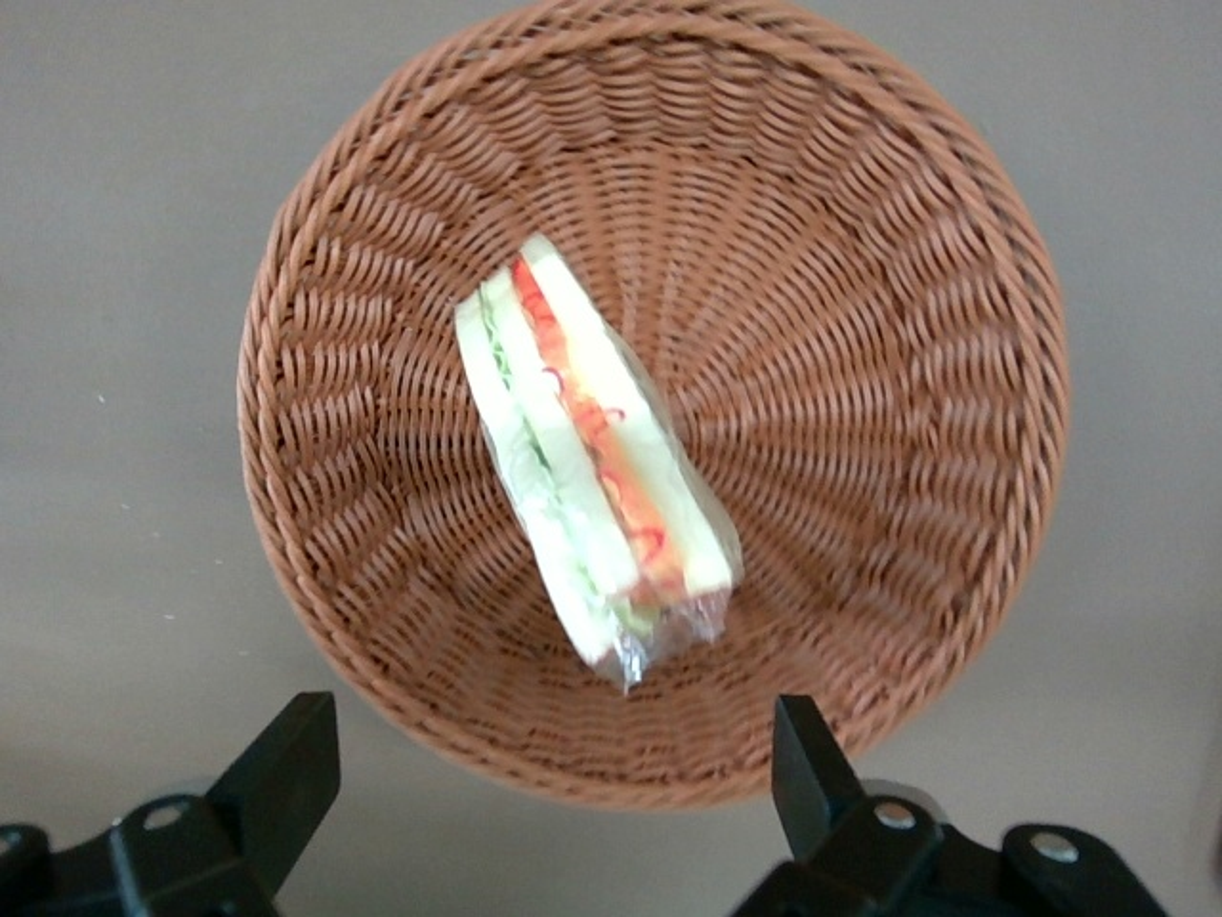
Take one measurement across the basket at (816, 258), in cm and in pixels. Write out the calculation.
Physical size ≈ 29.0 cm
Edge pixels: (239, 404), (1066, 404)
Size in pixels = 1066 - 239 = 827 px
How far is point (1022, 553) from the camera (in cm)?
26.7
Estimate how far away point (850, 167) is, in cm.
27.1
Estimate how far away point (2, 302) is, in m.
0.307
